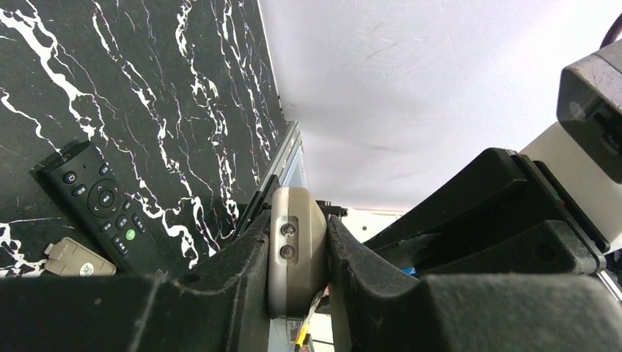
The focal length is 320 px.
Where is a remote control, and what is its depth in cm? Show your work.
Pixel: (76, 172)
Opposite edges: (89, 232), (131, 200)
Size in pixels = √((131 − 89)² + (232 − 200)²) = 53 px
Physical size ≈ 3.9 cm
Distance = focal length × physical size / size in pixels = 320 × 3.9 / 53 = 23.5 cm
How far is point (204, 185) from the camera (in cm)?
39.2
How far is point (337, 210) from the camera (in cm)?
50.6
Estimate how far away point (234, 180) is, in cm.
47.1
